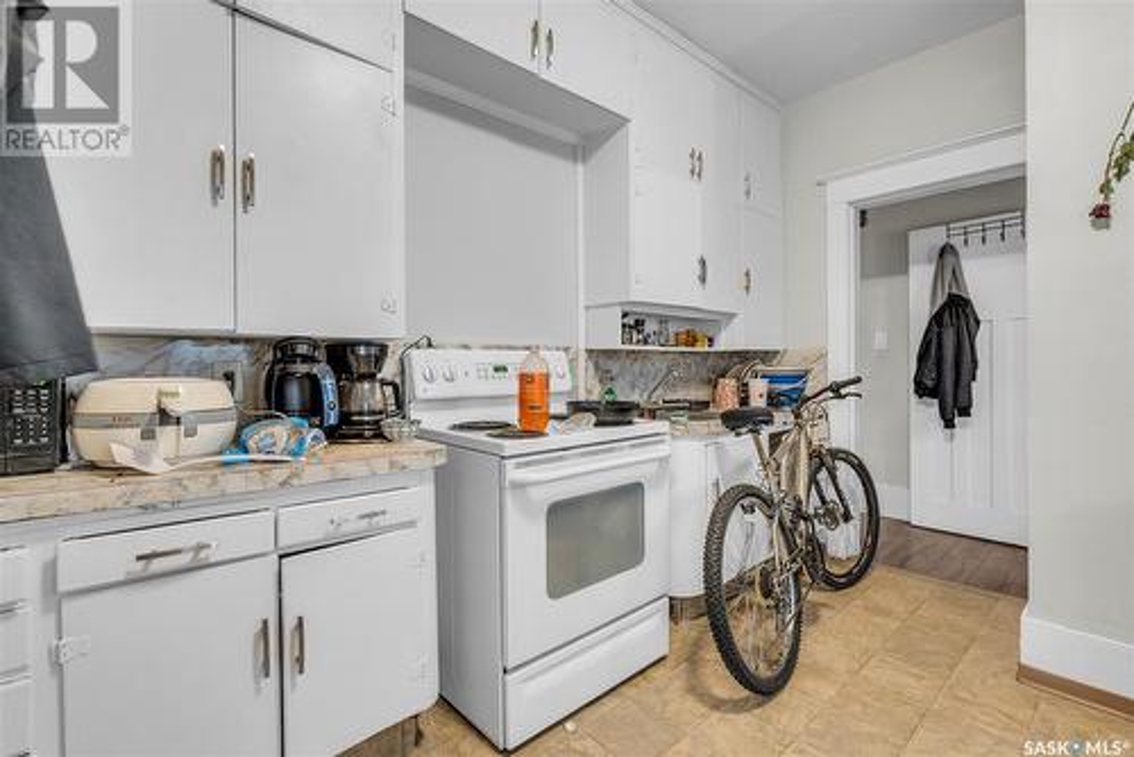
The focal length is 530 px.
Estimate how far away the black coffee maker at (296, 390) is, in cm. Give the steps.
Endpoints: (312, 338), (312, 425)
Real size: about 25.7 cm
Size in the image = 425 - 338 = 87 px
Distance from the camera = focal length * real size / size in the image = 530 * 25.7 / 87 = 156.6 cm
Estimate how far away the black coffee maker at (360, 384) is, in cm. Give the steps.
Endpoints: (364, 340), (364, 439)
Real size: about 31.1 cm
Size in the image = 439 - 340 = 99 px
Distance from the camera = focal length * real size / size in the image = 530 * 31.1 / 99 = 166.5 cm
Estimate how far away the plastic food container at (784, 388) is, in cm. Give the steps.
Endpoints: (759, 377), (809, 377)
Real size: about 28.6 cm
Size in the image = 809 - 759 = 50 px
Distance from the camera = focal length * real size / size in the image = 530 * 28.6 / 50 = 303.2 cm
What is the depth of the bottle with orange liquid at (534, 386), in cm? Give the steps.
Endpoints: (533, 348), (533, 433)
Real size: about 28.8 cm
Size in the image = 433 - 348 = 85 px
Distance from the camera = focal length * real size / size in the image = 530 * 28.8 / 85 = 179.6 cm
